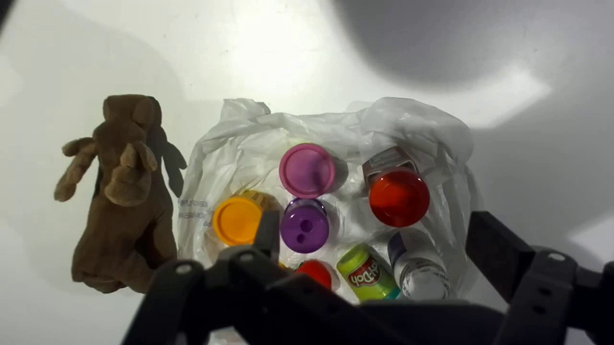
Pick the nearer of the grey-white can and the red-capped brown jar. the red-capped brown jar
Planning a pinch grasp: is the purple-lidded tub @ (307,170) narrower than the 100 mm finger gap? yep
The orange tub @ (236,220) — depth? roughly 337 mm
